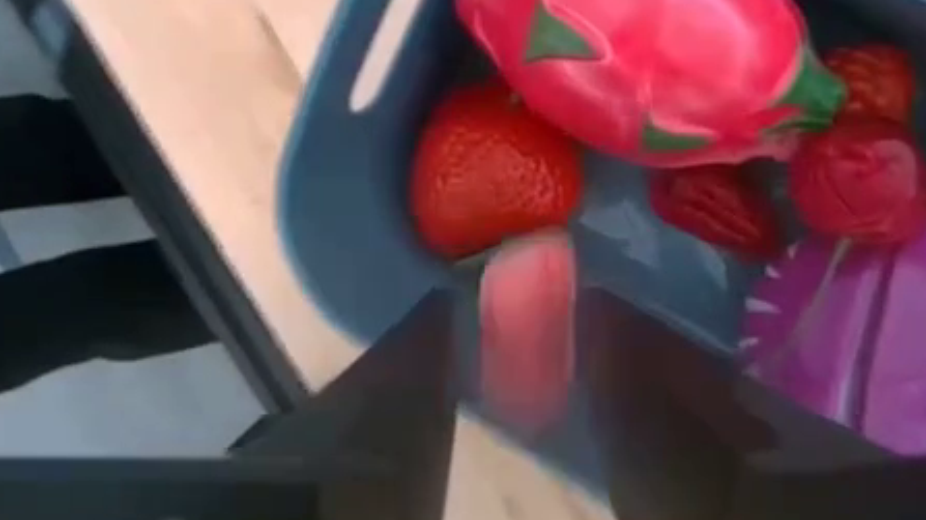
Starting at the middle of the photo, does the path to the dragon fruit near (645, 23) head away from or towards the right border?
A: away from
B: towards
-> B
Which way, left or right, would the strawberry near (494, 170) travel in the picture if someone kicked it straight away from the dragon fruit near (645, 23)?
A: right
B: left
-> B
